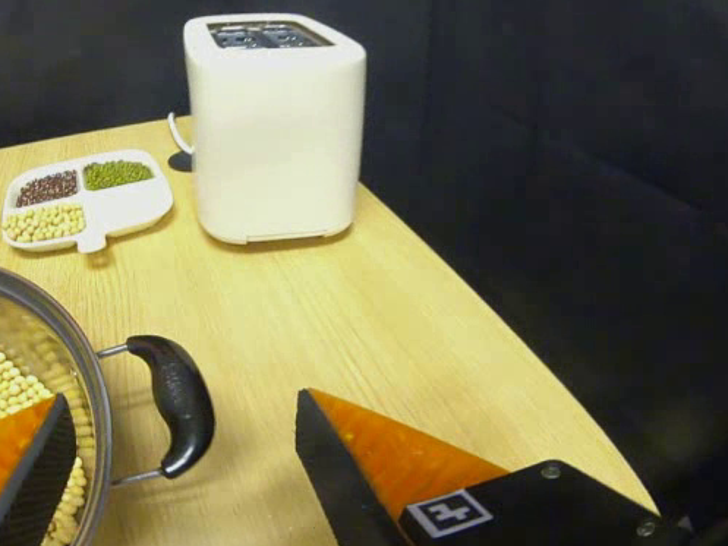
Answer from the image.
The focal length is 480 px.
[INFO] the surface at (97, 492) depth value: 0.122 m
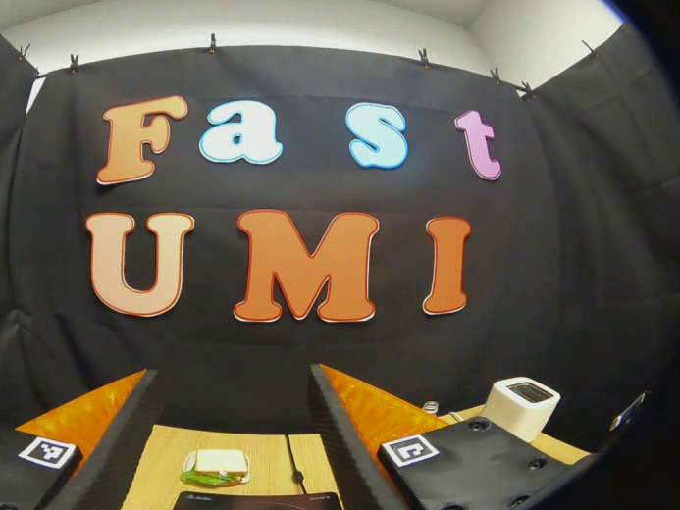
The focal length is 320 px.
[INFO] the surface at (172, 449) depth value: 0.563 m
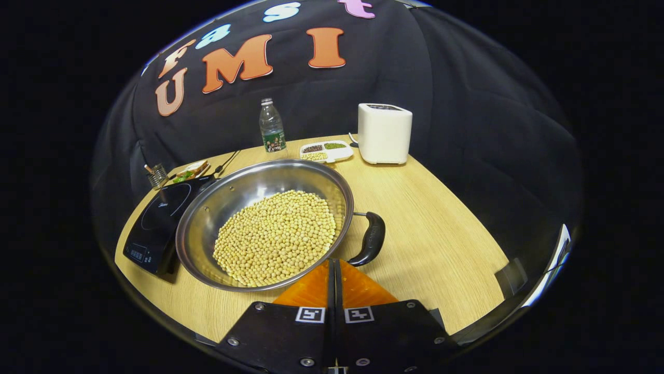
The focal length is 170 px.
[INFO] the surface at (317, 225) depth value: 0.242 m
